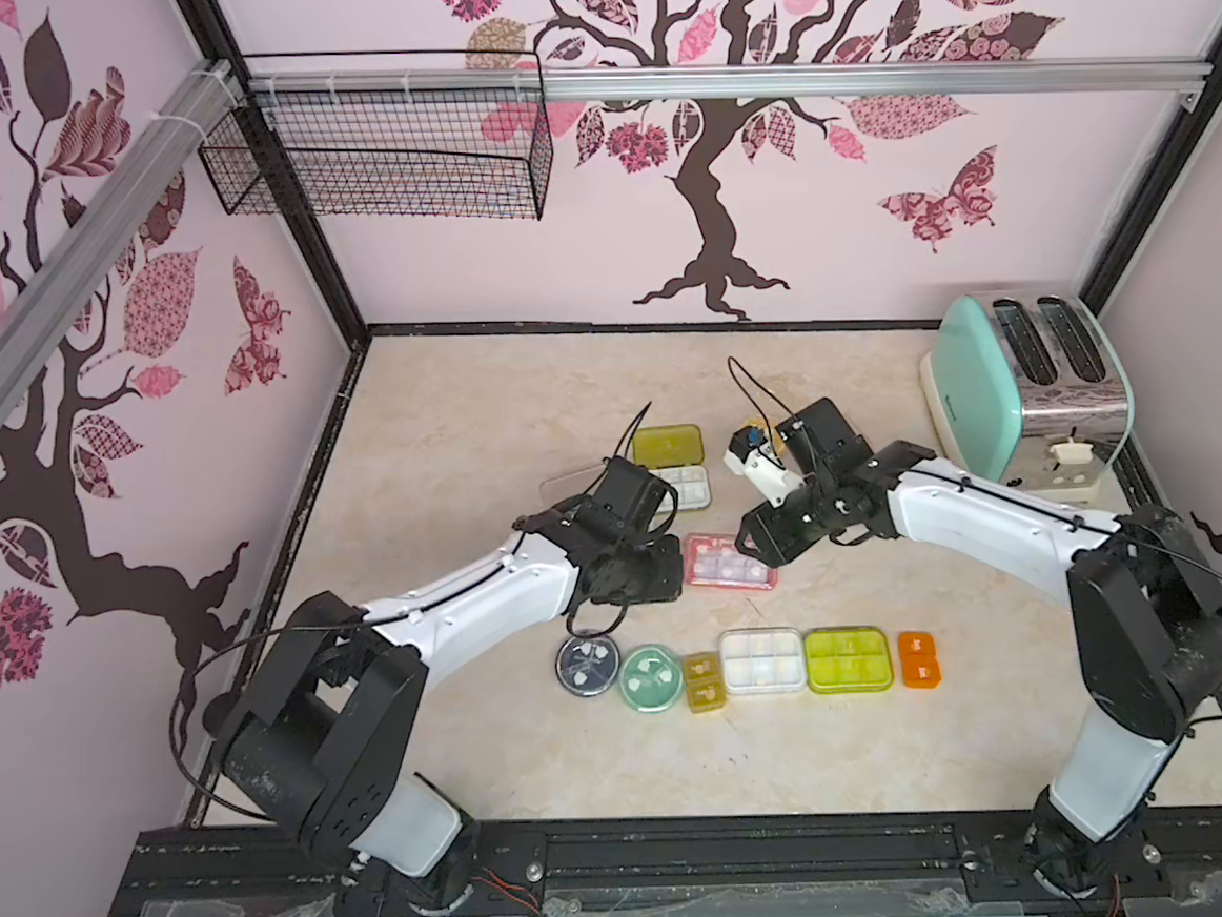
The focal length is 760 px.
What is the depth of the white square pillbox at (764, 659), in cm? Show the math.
Endpoints: (722, 659), (806, 659)
Actual size ~ 9.6 cm
Size in the image = 806 - 722 = 84 px
Depth = focal length * actual size / size in the image = 760 * 9.6 / 84 = 86.9 cm
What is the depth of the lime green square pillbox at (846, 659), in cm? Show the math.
Endpoints: (801, 659), (890, 659)
Actual size ~ 10.2 cm
Size in the image = 890 - 801 = 89 px
Depth = focal length * actual size / size in the image = 760 * 10.2 / 89 = 87.1 cm
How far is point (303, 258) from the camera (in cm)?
111.4
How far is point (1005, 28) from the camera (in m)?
0.93
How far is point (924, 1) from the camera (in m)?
0.90
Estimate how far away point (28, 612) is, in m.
0.65
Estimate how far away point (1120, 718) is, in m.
0.51
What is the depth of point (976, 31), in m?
0.93
